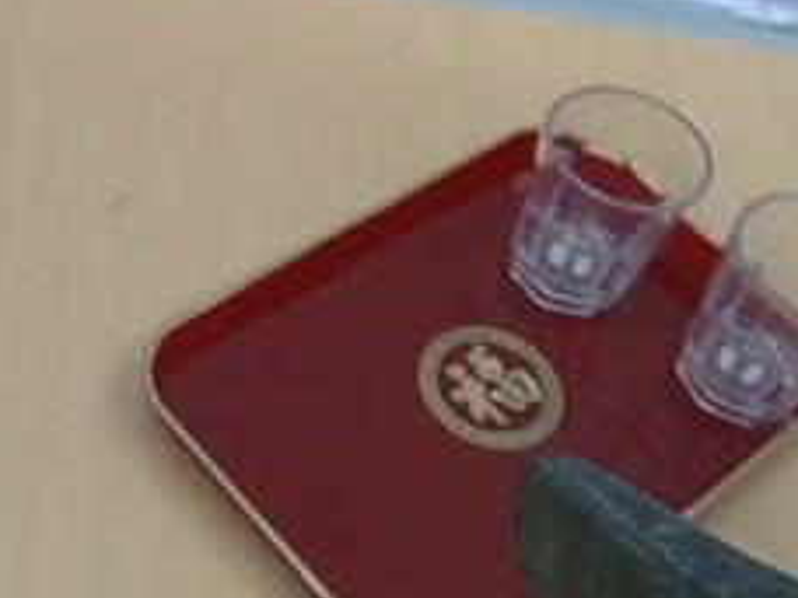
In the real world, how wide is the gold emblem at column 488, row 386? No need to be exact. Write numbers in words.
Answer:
Five centimetres
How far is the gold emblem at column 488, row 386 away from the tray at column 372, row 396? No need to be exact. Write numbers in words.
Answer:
Five centimetres
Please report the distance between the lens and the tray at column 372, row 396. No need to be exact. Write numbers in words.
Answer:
Fifty centimetres
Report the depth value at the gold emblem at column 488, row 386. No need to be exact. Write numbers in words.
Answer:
Fifty-one centimetres
